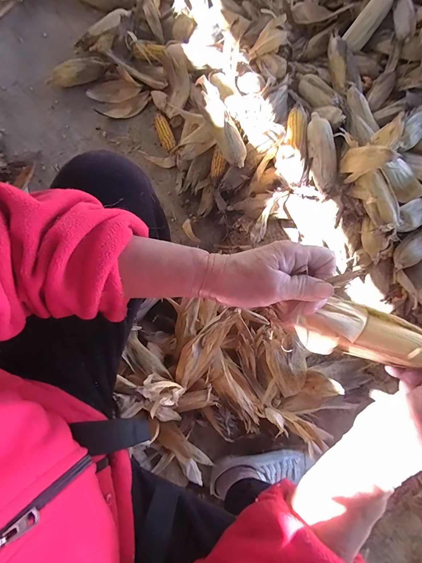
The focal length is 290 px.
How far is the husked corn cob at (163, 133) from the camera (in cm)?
87.3
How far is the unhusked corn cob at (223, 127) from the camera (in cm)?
76.1
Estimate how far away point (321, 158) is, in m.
0.692
